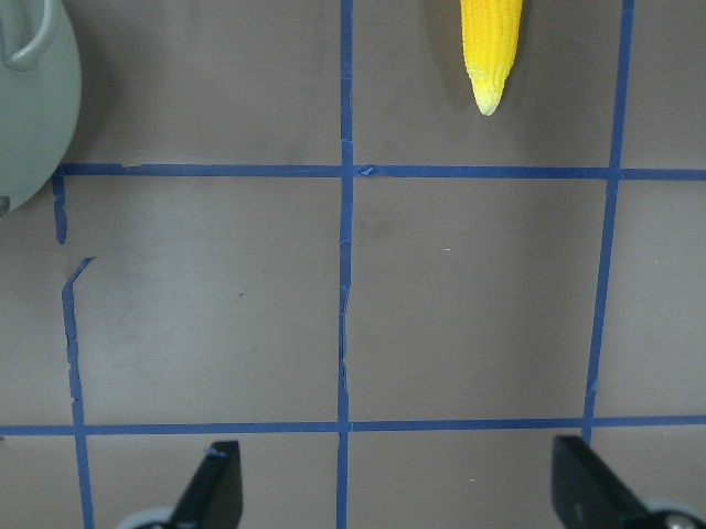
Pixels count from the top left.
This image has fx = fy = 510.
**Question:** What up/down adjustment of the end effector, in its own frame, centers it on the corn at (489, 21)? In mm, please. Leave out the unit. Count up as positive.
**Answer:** +215

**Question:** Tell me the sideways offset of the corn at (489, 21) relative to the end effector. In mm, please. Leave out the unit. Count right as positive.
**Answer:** +89

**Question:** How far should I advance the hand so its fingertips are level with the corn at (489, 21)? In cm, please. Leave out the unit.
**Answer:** 25.3

